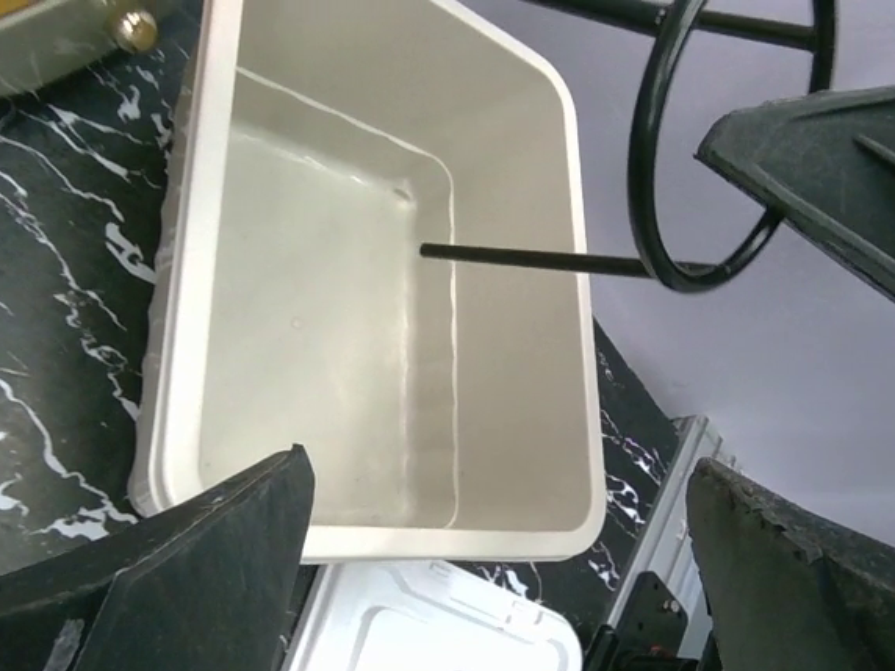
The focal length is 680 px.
- the open white bin near 448,541 side relative to gripper (left/right): left
- estimated depth of the open white bin near 448,541: 0.271 m
